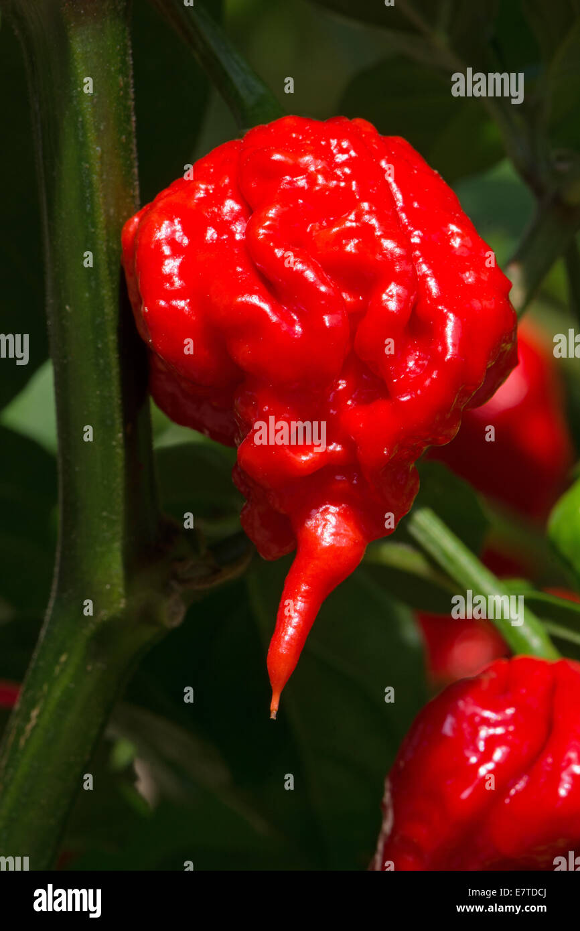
the small red pepper @ x=319, y=335 len: 5.7 cm
the small red pepper @ x=319, y=335 width across: 3.5 cm
the thick green plant stem @ x=477, y=582 grip opening: 0.4 cm
less depth (the small red pepper @ x=319, y=335 vs the thick green plant stem @ x=477, y=582): the small red pepper
